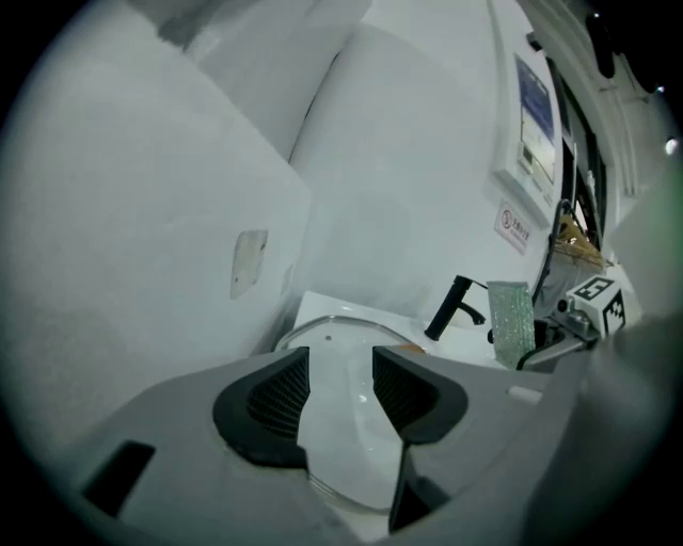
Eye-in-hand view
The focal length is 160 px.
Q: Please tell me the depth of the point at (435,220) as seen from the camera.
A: Maybe 393 millimeters.
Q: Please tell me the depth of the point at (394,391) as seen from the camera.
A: Maybe 67 millimeters.
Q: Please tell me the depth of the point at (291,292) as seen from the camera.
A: Maybe 417 millimeters.
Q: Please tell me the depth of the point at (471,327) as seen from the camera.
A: Maybe 514 millimeters.
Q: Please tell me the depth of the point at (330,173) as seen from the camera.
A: Maybe 340 millimeters.
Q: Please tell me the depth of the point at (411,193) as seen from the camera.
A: Maybe 367 millimeters.
